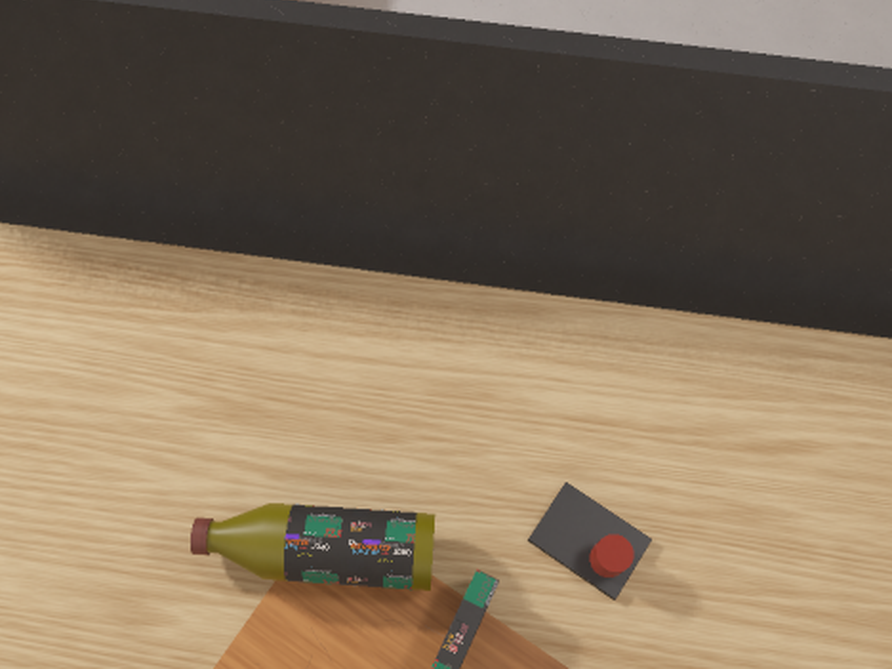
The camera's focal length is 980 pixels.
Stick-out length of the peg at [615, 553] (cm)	3.4 cm
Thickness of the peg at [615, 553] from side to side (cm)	3.0 cm
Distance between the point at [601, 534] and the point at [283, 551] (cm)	26.9 cm
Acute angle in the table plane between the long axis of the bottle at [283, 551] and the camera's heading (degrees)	90°
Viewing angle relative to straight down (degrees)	21°
